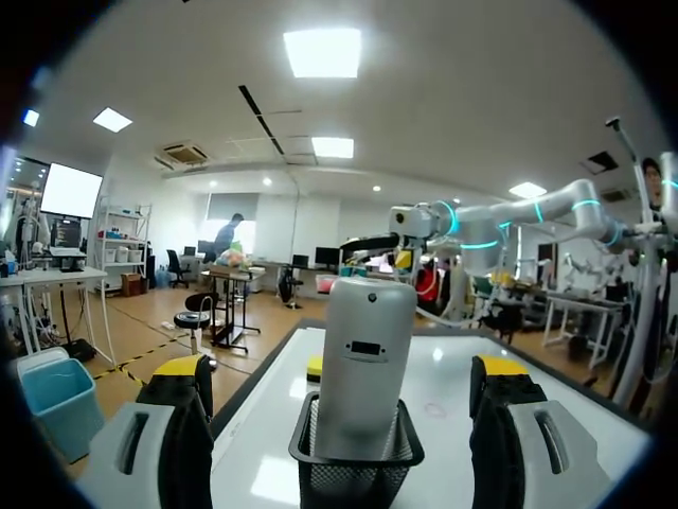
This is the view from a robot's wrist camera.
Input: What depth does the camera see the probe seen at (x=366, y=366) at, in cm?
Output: 10.2 cm.
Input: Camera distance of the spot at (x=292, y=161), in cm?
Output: 367.5 cm.
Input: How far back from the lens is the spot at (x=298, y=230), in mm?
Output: 4891 mm.
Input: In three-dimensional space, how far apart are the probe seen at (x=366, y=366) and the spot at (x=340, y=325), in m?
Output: 0.025 m.
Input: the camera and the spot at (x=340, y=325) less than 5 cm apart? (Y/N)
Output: N.
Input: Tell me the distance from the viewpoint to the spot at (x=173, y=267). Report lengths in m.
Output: 3.979 m.
